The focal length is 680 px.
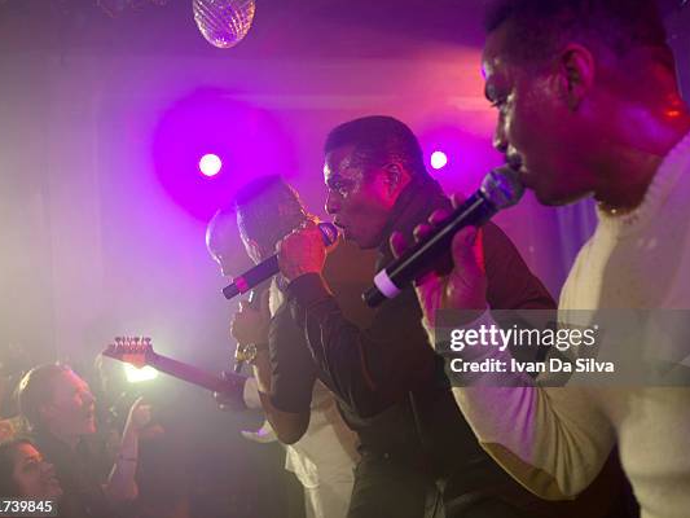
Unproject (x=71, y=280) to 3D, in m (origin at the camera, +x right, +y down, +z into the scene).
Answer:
(-2.40, 0.19, 6.01)

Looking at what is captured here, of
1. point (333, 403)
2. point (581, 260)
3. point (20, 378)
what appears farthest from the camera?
point (20, 378)

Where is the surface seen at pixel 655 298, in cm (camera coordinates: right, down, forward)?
(47, 6, 101)

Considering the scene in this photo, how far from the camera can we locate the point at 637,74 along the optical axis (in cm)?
101

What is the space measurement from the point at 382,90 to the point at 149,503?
442 cm

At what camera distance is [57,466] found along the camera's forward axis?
3.26 m

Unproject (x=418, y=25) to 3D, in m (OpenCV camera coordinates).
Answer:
(0.64, -2.03, 5.88)

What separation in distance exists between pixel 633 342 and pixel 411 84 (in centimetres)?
607

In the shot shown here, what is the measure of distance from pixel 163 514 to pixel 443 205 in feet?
9.98

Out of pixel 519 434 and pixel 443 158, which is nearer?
pixel 519 434

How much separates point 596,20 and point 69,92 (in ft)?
19.7

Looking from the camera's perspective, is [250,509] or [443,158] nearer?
[250,509]

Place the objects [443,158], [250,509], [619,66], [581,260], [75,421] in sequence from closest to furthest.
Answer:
1. [619,66]
2. [581,260]
3. [75,421]
4. [250,509]
5. [443,158]

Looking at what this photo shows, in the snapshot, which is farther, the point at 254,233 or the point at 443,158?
the point at 443,158

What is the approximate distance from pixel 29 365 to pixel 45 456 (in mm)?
2582

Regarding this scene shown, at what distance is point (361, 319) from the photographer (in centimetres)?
221

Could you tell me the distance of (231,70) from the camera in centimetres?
644

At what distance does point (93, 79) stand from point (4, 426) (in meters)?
3.29

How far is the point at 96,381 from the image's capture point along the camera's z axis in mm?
5595

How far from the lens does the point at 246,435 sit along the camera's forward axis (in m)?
3.91

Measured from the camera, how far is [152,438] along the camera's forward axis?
4113 mm

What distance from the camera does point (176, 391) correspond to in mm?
4369

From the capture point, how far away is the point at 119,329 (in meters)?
6.10
